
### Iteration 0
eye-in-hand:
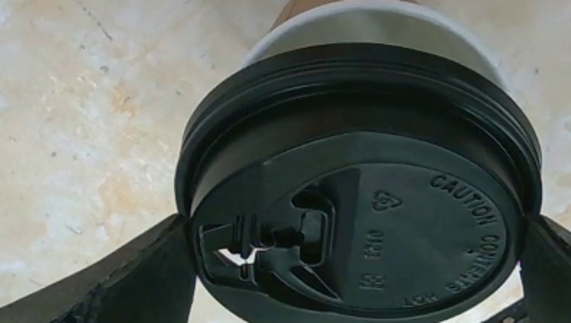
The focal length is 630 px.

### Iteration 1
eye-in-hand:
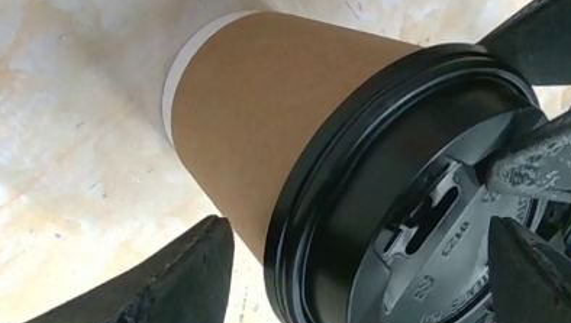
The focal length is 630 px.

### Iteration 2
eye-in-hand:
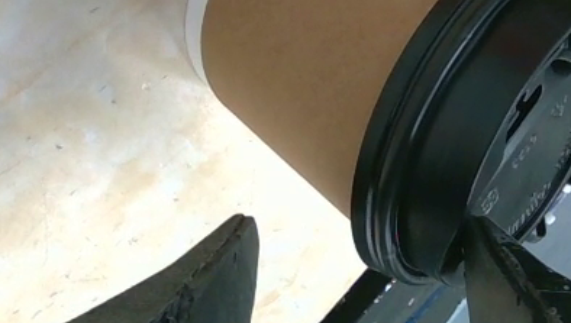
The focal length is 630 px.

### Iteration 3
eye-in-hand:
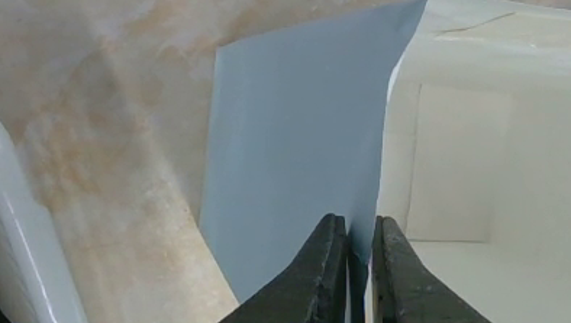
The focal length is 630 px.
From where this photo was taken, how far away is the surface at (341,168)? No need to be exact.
around 15 centimeters

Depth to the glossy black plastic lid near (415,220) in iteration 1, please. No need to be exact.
around 14 centimeters

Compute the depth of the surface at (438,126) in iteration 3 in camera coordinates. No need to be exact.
around 40 centimeters

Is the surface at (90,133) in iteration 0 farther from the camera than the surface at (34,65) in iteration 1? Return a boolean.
true

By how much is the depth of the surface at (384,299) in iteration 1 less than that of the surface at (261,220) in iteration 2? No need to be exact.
11 centimeters

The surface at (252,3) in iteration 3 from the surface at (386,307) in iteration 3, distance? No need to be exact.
around 31 centimeters

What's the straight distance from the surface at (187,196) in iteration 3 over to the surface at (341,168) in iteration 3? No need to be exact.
around 25 centimeters

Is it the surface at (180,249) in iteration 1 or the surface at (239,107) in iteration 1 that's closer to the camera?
the surface at (180,249) in iteration 1

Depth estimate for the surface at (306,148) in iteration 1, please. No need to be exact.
around 14 centimeters

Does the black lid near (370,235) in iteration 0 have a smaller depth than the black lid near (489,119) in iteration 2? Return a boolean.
false

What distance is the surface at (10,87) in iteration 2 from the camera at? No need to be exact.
around 16 centimeters

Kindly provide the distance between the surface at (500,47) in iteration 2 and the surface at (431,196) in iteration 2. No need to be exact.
around 3 centimeters

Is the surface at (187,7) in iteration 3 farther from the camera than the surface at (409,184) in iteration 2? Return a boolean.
true

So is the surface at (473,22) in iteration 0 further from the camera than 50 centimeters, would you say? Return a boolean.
false

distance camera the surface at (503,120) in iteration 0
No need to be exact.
around 13 centimeters

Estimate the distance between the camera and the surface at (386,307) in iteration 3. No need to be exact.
around 9 centimeters

